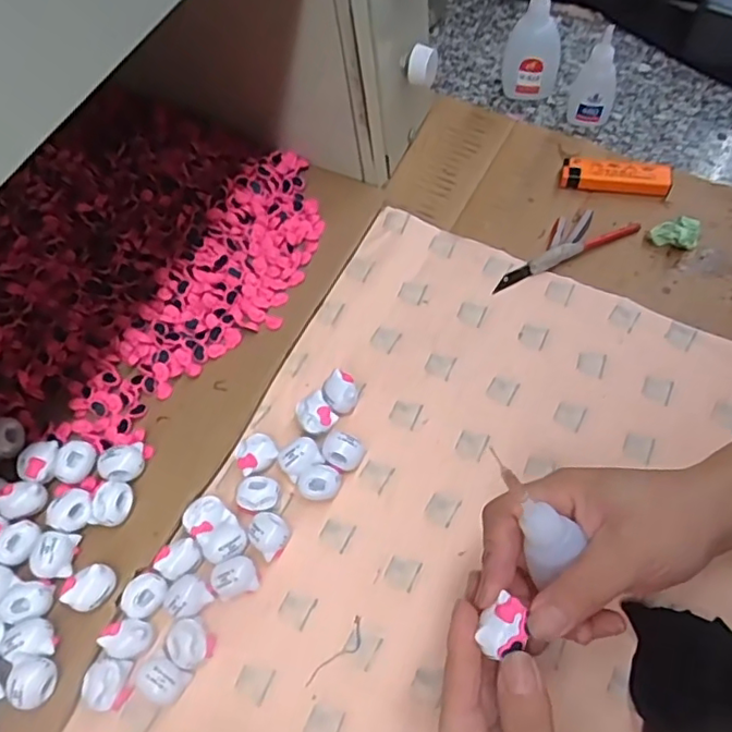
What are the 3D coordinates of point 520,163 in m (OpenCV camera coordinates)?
(0.120, -0.156, 0.496)

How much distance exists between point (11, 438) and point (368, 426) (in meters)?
0.215

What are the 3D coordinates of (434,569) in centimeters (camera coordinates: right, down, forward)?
(3.9, 11.6, 35.2)

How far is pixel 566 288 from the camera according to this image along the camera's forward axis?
43.4cm

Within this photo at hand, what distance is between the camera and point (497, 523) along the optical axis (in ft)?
0.898

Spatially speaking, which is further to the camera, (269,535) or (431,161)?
(431,161)

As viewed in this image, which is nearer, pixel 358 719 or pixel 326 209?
pixel 358 719

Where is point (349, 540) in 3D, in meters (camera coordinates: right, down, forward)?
(-0.010, 0.103, 0.365)

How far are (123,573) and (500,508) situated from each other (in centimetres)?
21.7

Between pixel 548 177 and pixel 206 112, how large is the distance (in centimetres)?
25.9

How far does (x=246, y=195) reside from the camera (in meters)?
0.460

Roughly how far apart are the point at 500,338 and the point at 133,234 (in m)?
0.261

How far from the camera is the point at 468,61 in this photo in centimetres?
56.1

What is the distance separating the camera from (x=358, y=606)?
13.58 inches

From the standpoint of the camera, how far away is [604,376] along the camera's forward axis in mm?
401

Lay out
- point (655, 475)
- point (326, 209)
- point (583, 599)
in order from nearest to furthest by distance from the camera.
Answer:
point (583, 599) → point (655, 475) → point (326, 209)

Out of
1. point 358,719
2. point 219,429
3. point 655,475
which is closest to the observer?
point 655,475

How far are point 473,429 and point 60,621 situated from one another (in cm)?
25.5

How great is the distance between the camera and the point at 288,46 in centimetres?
39.9

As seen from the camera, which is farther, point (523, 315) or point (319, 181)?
point (319, 181)

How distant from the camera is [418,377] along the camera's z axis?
0.411 m

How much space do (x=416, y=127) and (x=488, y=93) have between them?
85mm

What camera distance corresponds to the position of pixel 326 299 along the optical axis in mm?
450
